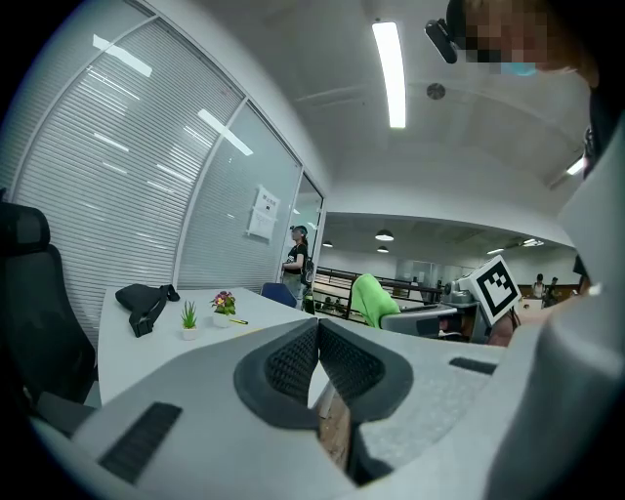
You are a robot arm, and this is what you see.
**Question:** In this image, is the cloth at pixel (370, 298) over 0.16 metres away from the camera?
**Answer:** Yes

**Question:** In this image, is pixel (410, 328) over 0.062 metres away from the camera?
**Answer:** Yes

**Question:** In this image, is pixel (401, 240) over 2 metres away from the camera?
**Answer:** Yes

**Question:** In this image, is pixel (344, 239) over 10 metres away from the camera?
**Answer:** No

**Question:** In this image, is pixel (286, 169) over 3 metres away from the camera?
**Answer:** No

